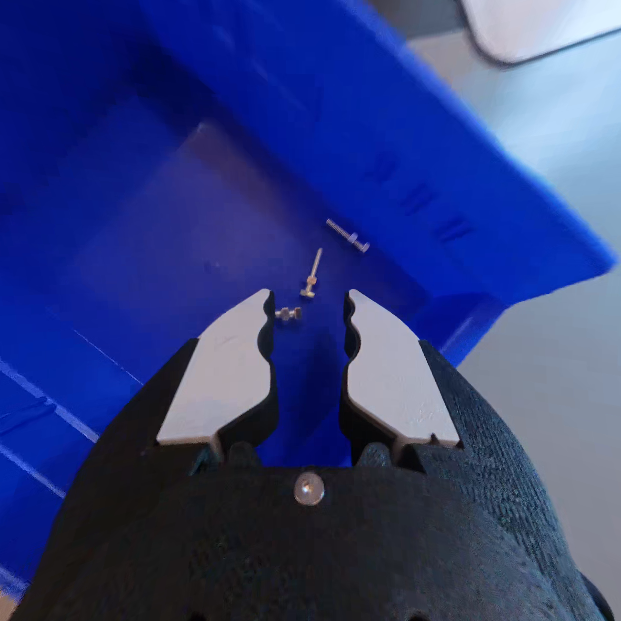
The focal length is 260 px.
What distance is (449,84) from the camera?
193 mm

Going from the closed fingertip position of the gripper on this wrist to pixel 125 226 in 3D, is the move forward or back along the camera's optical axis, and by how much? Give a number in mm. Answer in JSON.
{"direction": "forward", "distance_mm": 33}

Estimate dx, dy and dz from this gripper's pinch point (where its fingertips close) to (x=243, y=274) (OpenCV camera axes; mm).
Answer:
(-47, -17, 39)

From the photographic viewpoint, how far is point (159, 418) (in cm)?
6.6

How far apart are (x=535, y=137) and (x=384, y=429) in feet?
0.852

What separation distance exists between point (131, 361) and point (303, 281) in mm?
132

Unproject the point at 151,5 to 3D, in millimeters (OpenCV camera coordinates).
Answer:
(-90, -174, 148)

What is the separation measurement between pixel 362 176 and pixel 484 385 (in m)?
0.177

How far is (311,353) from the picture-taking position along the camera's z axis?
7.41 inches

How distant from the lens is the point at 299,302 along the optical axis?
18.7 centimetres

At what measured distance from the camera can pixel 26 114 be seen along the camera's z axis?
6.04 inches

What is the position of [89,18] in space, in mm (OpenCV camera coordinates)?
(-124, -164, 147)

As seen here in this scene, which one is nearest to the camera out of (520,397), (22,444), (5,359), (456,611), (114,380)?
(456,611)

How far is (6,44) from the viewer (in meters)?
0.129

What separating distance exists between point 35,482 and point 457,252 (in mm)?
214

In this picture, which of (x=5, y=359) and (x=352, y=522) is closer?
(x=352, y=522)

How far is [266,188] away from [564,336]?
0.831ft

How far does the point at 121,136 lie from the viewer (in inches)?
6.93

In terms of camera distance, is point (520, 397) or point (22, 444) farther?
point (520, 397)

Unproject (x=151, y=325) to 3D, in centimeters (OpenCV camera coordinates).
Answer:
(-11.0, 1.0, 18.0)

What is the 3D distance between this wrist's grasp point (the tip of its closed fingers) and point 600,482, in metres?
0.282

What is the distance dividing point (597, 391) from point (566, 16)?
0.938 feet

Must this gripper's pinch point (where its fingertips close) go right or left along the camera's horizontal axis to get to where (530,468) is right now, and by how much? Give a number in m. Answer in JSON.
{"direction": "right", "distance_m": 0.049}

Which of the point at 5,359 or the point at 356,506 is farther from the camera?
the point at 5,359

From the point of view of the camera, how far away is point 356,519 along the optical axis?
0.150 feet

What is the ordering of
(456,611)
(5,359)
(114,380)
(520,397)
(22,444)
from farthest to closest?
1. (520,397)
2. (114,380)
3. (5,359)
4. (22,444)
5. (456,611)

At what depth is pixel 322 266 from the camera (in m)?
0.187
